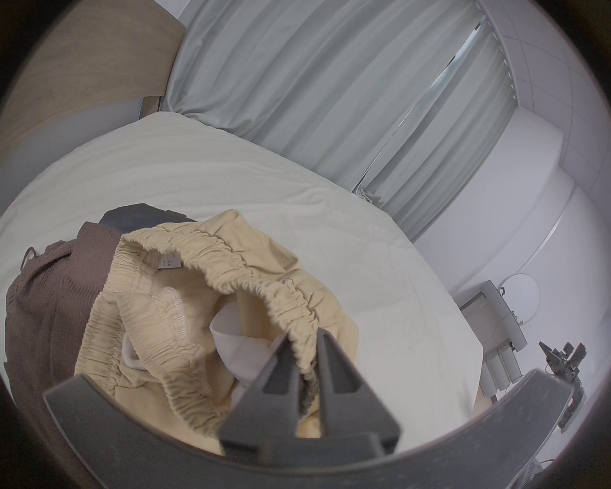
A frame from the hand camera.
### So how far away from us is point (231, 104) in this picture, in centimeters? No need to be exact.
Depth: 67cm.

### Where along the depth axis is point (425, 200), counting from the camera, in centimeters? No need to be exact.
I'd estimate 154cm.

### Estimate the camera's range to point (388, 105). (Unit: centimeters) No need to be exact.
That's 82cm.

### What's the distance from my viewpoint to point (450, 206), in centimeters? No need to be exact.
Looks like 163cm.

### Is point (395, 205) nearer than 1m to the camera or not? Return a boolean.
False

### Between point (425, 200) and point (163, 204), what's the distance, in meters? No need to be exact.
2.10m or so.

